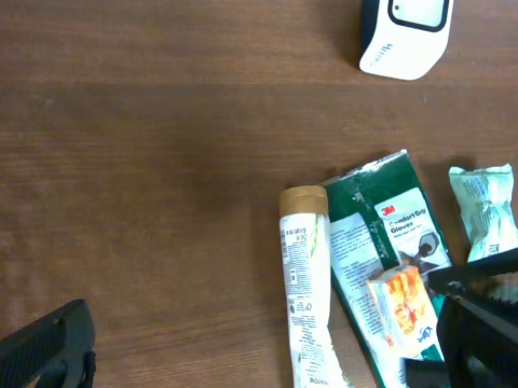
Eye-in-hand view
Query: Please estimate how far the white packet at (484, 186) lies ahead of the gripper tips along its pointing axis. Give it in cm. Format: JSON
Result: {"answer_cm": 27.7}
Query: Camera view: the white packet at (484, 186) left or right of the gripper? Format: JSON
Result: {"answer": "right"}
